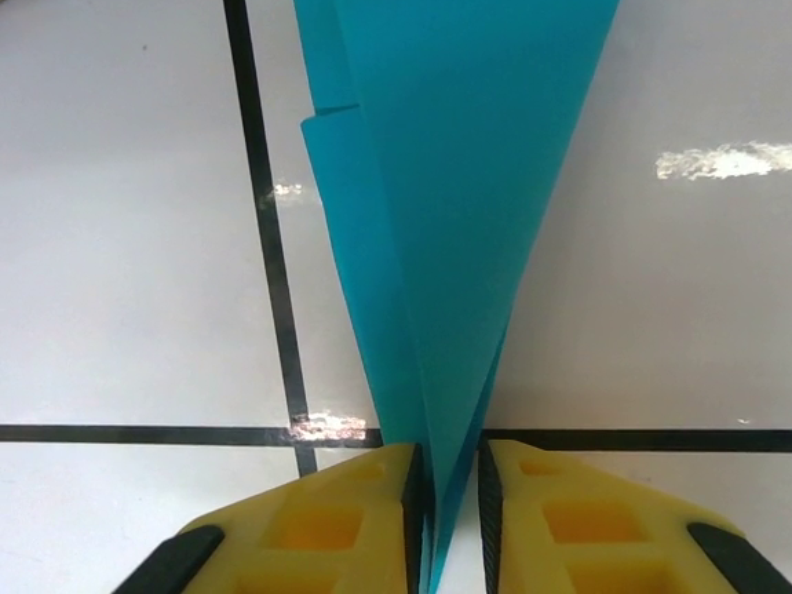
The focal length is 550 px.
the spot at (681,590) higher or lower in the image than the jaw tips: lower
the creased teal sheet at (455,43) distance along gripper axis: 0.8 cm
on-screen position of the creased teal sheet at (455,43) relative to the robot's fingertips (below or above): above
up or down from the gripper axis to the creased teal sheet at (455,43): up
